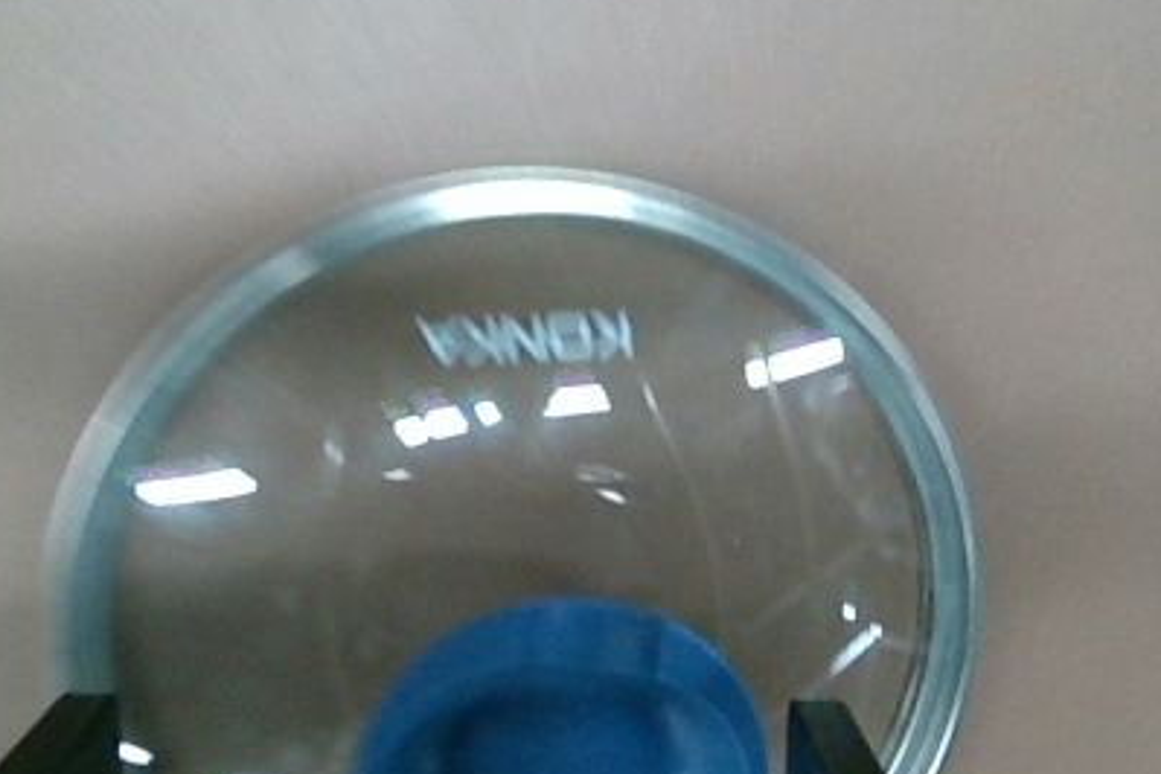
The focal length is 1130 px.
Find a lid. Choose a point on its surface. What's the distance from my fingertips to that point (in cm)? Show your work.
Where the fingertips would meet: at (459, 721), depth ≈ 16.4 cm
Lid: at (499, 391), depth ≈ 20.6 cm
Ahead = object depth - fingertip depth = 20.6 - 16.4 = 4.2 cm
Right of the fingertips ≈ 0.5 cm
Down from the fingertips ≈ -4.5 cm
Straight-line distance = √(ahead² + right² + down²) = √(4.2² + 0.5² + (-4.5)²) = 6.2 cm
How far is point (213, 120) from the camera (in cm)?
19.5
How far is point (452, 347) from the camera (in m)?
0.204
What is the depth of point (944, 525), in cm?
21.8
